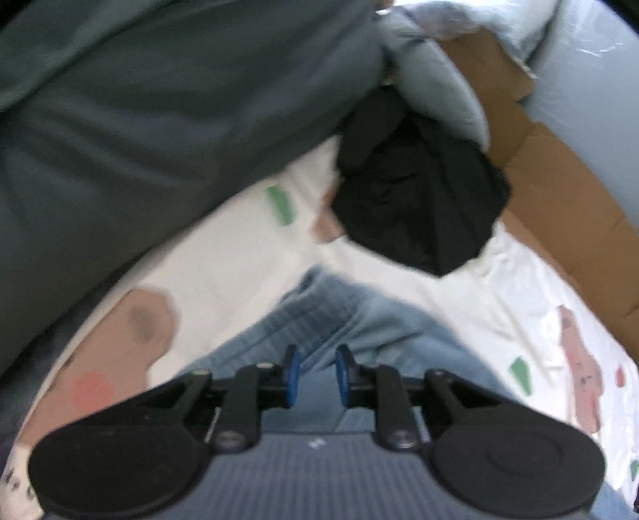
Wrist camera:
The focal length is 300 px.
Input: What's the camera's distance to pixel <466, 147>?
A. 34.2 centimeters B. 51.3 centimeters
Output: A
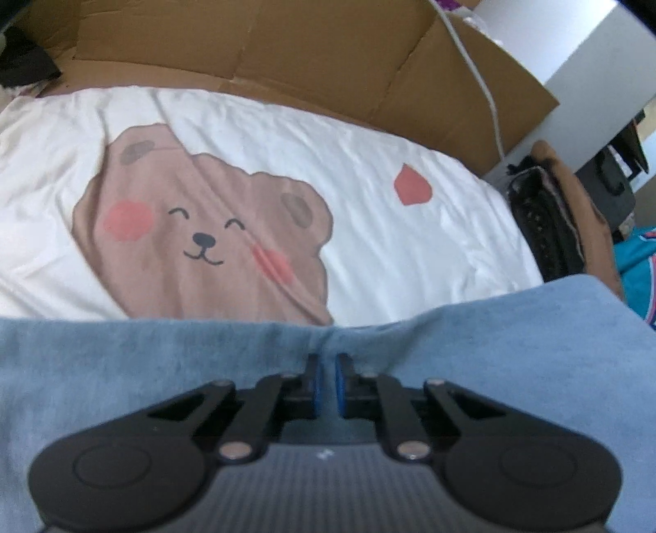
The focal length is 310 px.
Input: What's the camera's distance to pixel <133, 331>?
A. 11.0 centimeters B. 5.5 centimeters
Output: A
